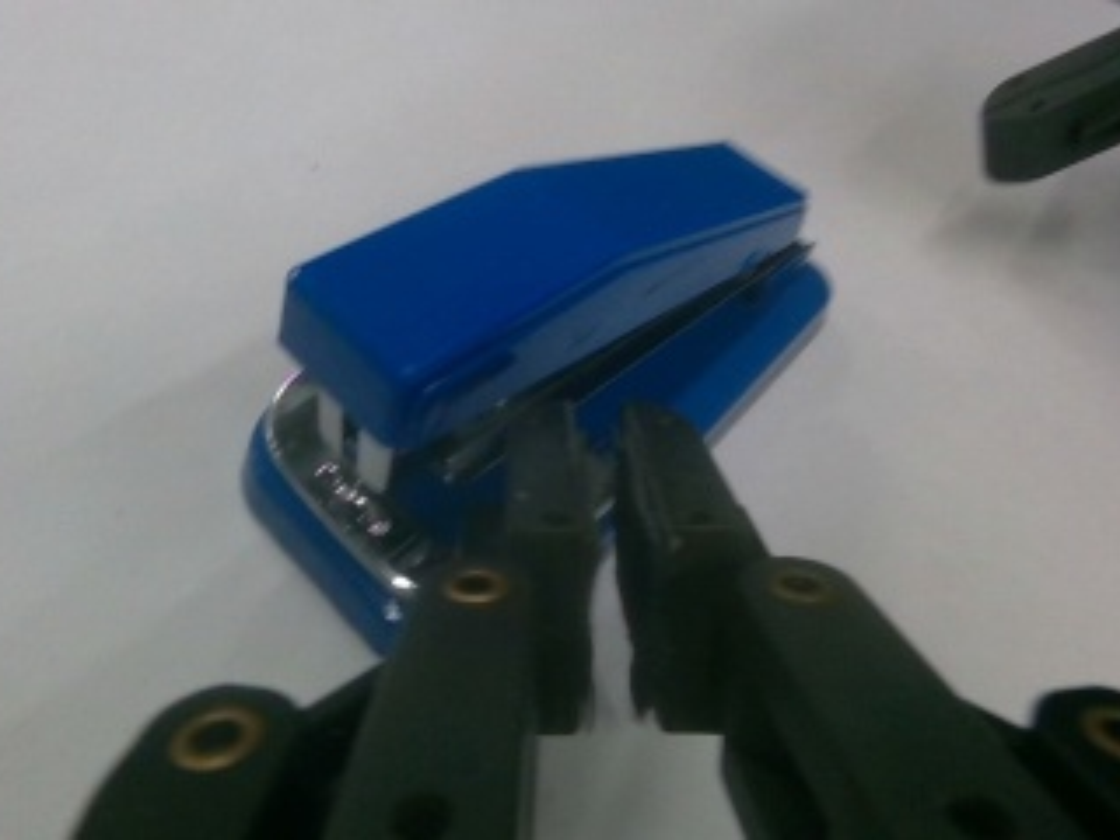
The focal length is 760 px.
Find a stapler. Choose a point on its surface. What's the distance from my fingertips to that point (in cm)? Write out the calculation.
Where the fingertips would meet: pixel (586, 470), depth ≈ 11.4 cm
Stapler: pixel (607, 285), depth ≈ 10.4 cm
Forward = object depth - fingertip depth = 10.4 - 11.4 = -1.0 cm
Right of the fingertips ≈ 0.2 cm
Down from the fingertips ≈ -2.6 cm
Total distance = sqrt(forward^2 + right^2 + down^2) = sqrt((-1.0)^2 + 0.2^2 + (-2.6)^2) = 2.8 cm
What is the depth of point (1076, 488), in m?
0.171
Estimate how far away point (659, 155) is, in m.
0.135
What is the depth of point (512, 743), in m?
0.054
